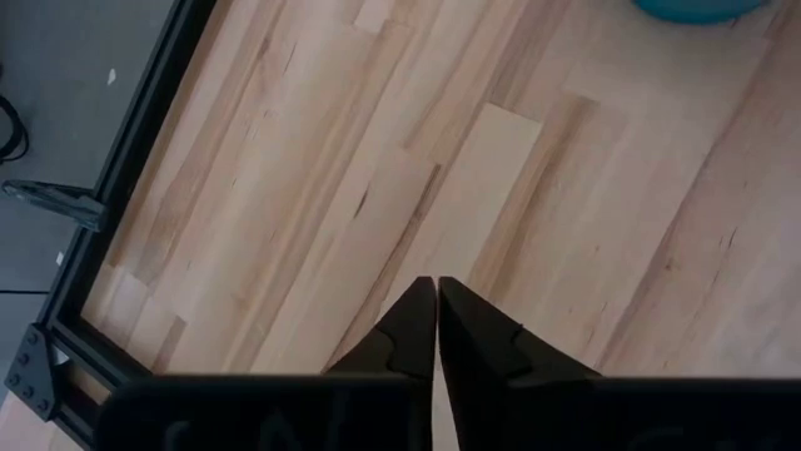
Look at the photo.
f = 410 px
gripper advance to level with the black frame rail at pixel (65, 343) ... 19.5 cm
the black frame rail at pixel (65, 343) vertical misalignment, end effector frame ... 15.6 cm down
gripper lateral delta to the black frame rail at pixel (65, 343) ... 30.4 cm left
